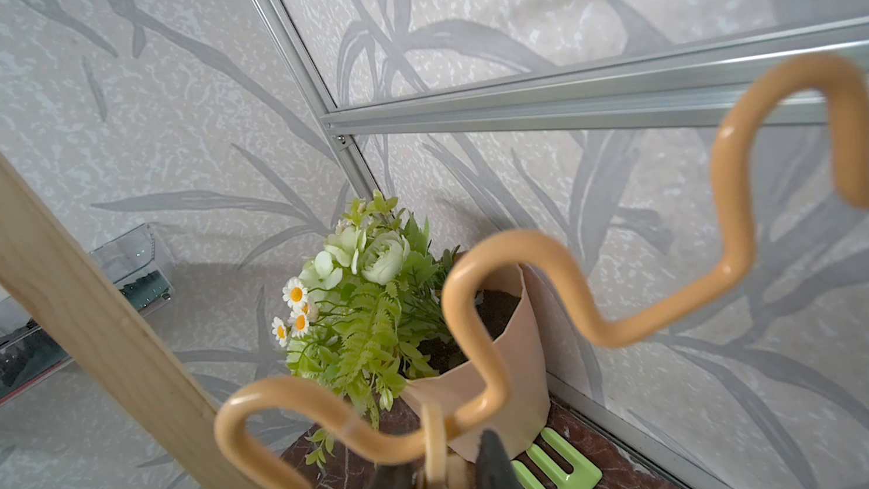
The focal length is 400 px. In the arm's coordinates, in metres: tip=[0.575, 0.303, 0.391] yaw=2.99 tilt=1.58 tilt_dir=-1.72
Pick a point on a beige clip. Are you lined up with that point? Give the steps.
Beige clip: at (433, 469)
Spot straight below the gripper: (443, 446)
Error right in the image ≈ 0.004 m
Error up in the image ≈ -0.016 m
Image right, in the arm's axes = (cos(yaw), sin(yaw)) = (cos(2.99), sin(2.99)) = (-0.989, 0.151)
Image up, in the arm's axes = (-sin(yaw), cos(yaw)) = (-0.151, -0.989)
Move = error right × image right + error up × image up = 0.004 × (-0.989, 0.151) + (-0.016) × (-0.151, -0.989) = (-0.002, 0.016) m
Target = tip + move = (0.575, 0.303) + (-0.002, 0.016) = (0.573, 0.319) m
Distance to move = √((-0.002)² + 0.016²) = 0.016 m
Lined up (within 0.02 m)? 0.016 < 0.02, so yes
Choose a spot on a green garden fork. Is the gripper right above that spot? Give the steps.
Green garden fork: at (558, 478)
Spot straight below the gripper: (443, 446)
Error right in the image ≈ -0.022 m (as if seen from straight overhead; perspective puts the point's pixel right of the landing spot)
Error up in the image ≈ 0.213 m (as if seen from straight overhead; perspective puts the point's pixel below the landing spot)
Image right, in the arm's axes = (cos(yaw), sin(yaw)) = (cos(2.99), sin(2.99)) = (-0.989, 0.151)
Image up, in the arm's axes = (-sin(yaw), cos(yaw)) = (-0.151, -0.989)
Move = error right × image right + error up × image up = -0.022 × (-0.989, 0.151) + 0.213 × (-0.151, -0.989) = (-0.010, -0.214) m
Target = tip + move = (0.575, 0.303) + (-0.010, -0.214) = (0.565, 0.089) m
Distance to move = √((-0.010)² + (-0.214)²) = 0.214 m
Lined up (within 0.02 m)? 0.214 ≥ 0.02, so no
